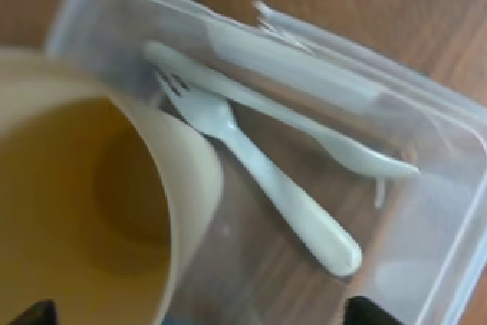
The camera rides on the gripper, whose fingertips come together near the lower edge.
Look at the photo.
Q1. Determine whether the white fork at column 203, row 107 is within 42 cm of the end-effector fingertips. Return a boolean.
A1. true

